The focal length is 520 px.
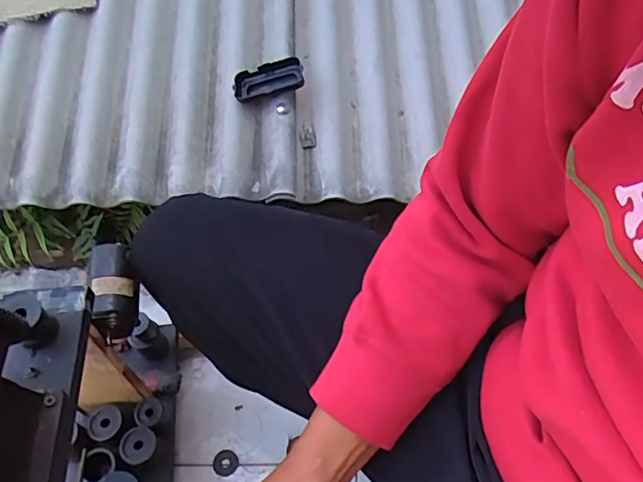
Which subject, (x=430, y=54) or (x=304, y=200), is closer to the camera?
(x=304, y=200)

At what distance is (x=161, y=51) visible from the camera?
879 mm

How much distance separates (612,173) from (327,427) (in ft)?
0.926

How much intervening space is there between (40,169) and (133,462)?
45.7 cm

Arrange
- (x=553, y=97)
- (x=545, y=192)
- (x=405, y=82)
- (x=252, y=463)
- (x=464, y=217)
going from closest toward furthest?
(x=553, y=97), (x=545, y=192), (x=464, y=217), (x=252, y=463), (x=405, y=82)

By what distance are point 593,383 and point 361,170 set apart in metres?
0.546

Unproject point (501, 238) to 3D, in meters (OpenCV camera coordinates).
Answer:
(0.144, -0.002, 0.417)

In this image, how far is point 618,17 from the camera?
254 millimetres

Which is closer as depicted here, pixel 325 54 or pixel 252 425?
pixel 252 425

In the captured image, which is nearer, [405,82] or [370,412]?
[370,412]

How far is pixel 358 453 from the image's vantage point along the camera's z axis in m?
0.427

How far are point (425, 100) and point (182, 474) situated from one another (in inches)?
26.91

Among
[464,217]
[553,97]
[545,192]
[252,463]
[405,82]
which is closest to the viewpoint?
[553,97]

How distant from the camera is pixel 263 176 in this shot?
0.783m

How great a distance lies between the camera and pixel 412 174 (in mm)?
800

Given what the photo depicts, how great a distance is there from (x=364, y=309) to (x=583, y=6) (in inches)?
10.69

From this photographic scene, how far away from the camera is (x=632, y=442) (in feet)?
0.910

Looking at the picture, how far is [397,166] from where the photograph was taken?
31.58 inches

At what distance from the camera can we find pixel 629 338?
28.5 centimetres

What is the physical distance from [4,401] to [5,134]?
0.568m

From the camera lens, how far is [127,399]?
0.685 metres

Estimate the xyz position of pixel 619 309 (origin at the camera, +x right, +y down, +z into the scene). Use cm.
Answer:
(16.4, 3.8, 28.8)

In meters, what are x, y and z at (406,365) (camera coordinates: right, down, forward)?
(0.069, 0.101, 0.425)
